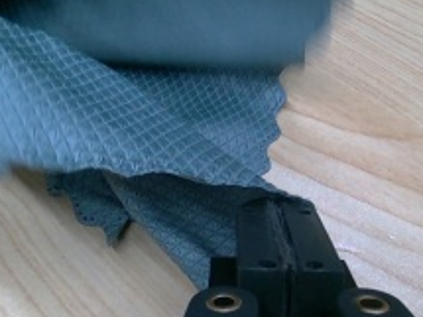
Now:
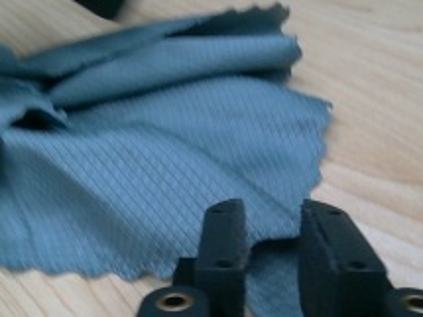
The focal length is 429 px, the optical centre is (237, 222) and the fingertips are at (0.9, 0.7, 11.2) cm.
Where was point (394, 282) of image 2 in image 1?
[367, 266]
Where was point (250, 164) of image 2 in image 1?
[203, 112]
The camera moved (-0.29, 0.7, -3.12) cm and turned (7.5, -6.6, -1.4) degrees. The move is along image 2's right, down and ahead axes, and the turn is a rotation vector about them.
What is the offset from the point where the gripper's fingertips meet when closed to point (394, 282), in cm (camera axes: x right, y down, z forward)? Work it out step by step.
Same point in image 1: (367, 266)
Lens distortion: small
Corrected for the turn = (367, 266) rotated by (-7.5, 6.6, 1.4) degrees = (425, 331)
Shift in y = 331 - 282 = 49 px
Pixels from centre = 331 - 222 = 109 px
Depth = (focal length · move down - pixels from centre · move ahead) / shift = (429 · 0.7 - 109 · (-3.12)) / 49 = (300.3 - (-340.08)) / 49 = 640.38 / 49 = 13.1 cm
Right of the camera = (x - centre x) · depth / focal length = (394 - 237) · 13.1 / 429 = 4.8 cm
Down from the camera = (y - centre y) · depth / focal length = (282 - 222) · 13.1 / 429 = 1.8 cm
From the fingertips = (right, down, depth) - fingertips = (4.8, 1.8, 13.1) - (0.9, 0.7, 11.2) = (3.9, 1.1, 1.9) cm
Between the fingers? maybe
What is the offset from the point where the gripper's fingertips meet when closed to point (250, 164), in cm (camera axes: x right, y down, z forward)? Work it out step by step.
Same point in image 1: (203, 112)
Lens distortion: small
Corrected for the turn = (203, 112) rotated by (-7.5, 6.6, 1.4) degrees = (255, 170)
Shift in y = 170 - 164 = 6 px, too small to triangulate
Estimated depth ≈ 17.1 cm
Right of the camera = (x - centre x) · depth / focal length = (250 - 237) · 17.1 / 429 = 0.5 cm
Down from the camera = (y - centre y) · depth / focal length = (164 - 222) · 17.1 / 429 = -2.3 cm
From the fingertips = (right, down, depth) - fingertips = (0.5, -2.3, 17.1) - (0.9, 0.7, 11.2) = (-0.4, -3.0, 5.9) cm
Between the fingers? no
